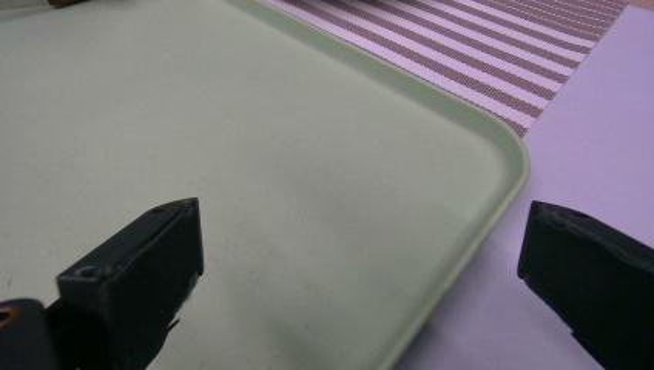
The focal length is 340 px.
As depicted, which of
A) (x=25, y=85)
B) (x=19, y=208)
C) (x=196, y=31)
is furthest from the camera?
(x=196, y=31)

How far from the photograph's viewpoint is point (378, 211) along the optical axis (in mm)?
150

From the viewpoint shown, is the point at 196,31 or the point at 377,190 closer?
the point at 377,190

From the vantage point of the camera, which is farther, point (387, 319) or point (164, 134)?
point (164, 134)

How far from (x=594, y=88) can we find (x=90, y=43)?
0.342m

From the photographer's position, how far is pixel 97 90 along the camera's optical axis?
204mm

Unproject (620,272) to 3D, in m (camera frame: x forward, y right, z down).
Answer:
(0.064, 0.057, 0.017)

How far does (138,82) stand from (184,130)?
5.9 cm

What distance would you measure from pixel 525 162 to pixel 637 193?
2.37 inches

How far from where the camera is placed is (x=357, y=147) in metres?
0.174

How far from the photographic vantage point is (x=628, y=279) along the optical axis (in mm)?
63

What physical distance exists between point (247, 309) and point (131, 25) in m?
0.240

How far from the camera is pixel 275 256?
137mm

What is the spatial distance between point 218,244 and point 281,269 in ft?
0.097

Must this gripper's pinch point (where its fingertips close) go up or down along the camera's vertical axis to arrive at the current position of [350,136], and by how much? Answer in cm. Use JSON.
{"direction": "up", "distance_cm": 3.2}

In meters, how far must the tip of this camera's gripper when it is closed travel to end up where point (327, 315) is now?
0.043

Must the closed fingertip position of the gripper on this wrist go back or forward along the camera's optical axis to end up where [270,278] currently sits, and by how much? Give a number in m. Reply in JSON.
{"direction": "forward", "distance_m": 0.019}

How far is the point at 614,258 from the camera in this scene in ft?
0.214

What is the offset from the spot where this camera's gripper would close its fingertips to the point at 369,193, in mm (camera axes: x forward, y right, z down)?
(44, 11, -2)

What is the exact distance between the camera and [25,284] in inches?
5.10

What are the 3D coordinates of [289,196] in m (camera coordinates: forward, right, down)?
(0.155, -0.017, 0.005)

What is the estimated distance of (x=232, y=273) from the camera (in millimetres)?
133

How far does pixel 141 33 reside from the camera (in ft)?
0.802

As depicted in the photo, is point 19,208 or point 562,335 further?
point 19,208

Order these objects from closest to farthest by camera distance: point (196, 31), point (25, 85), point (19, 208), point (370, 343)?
point (370, 343) → point (19, 208) → point (25, 85) → point (196, 31)

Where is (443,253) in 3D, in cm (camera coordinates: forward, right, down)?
(13.8, 4.8, 2.8)

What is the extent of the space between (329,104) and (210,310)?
0.126 metres
